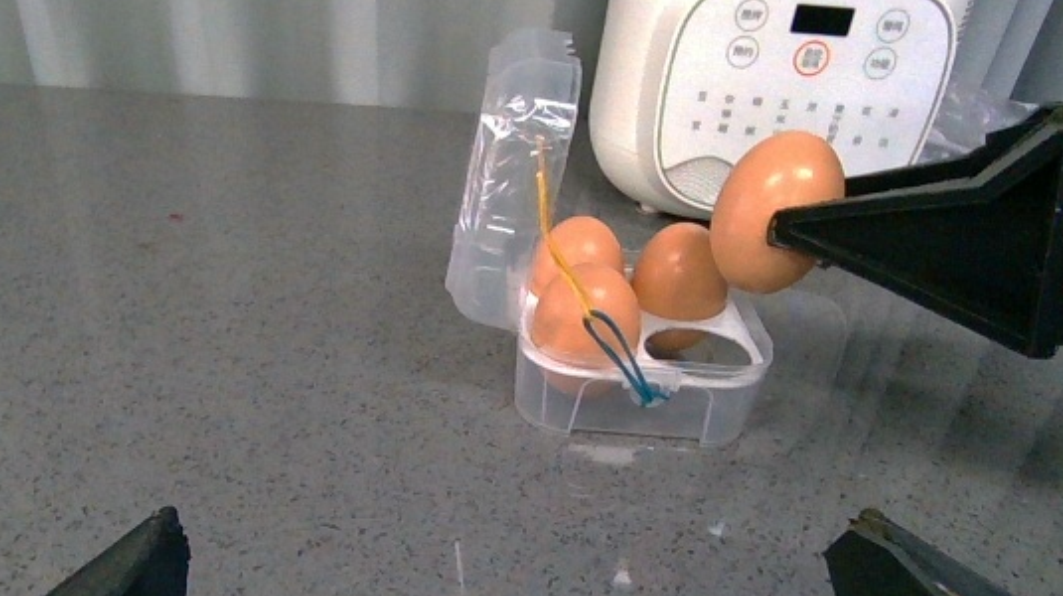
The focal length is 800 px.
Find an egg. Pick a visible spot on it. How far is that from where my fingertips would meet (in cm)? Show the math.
Where the fingertips would meet: at (507, 538), depth ≈ 10.2 cm
Egg: at (789, 169), depth ≈ 27.3 cm
Ahead = object depth − fingertip depth = 27.3 − 10.2 = 17.1 cm
Right of the fingertips ≈ 11.3 cm
Down from the fingertips ≈ -9.1 cm
Total distance = √(ahead² + right² + down²) = √(17.1² + 11.3² + (-9.1)²) = 22.4 cm
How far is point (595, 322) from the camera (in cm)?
29.2
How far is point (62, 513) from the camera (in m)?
0.27
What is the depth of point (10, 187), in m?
0.52
